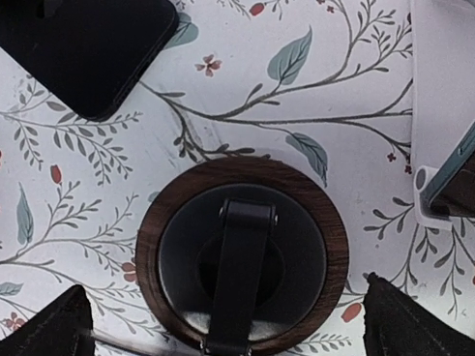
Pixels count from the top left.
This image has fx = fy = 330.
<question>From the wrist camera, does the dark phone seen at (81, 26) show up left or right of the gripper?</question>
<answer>Left.</answer>
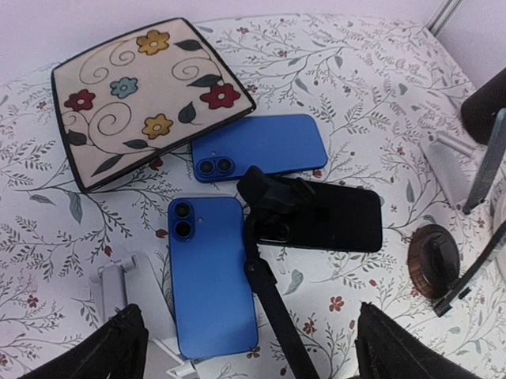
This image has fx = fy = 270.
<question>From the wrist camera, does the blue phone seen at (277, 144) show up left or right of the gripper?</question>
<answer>Right.</answer>
